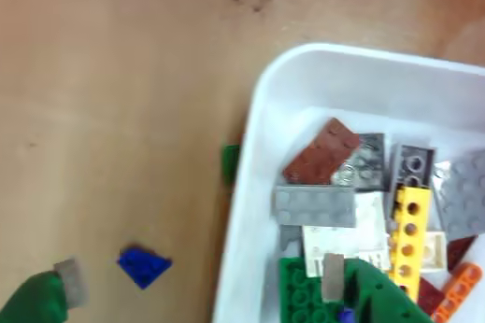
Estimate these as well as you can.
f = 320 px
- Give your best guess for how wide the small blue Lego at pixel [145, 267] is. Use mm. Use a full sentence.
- A gripper closing on the small blue Lego at pixel [145, 267] needs an opening of about 25 mm.
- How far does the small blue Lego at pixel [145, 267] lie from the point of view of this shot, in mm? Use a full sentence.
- In this image, the depth of the small blue Lego at pixel [145, 267] is roughly 185 mm.
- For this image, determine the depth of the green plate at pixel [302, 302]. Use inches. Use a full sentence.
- The green plate at pixel [302, 302] lies at roughly 6.6 in from the camera.
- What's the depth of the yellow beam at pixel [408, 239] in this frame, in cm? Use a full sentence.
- In camera coordinates, the yellow beam at pixel [408, 239] has a depth of 17.1 cm.
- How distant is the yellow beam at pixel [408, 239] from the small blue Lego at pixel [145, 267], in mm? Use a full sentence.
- Taking depth into account, the small blue Lego at pixel [145, 267] and the yellow beam at pixel [408, 239] are 146 mm apart.
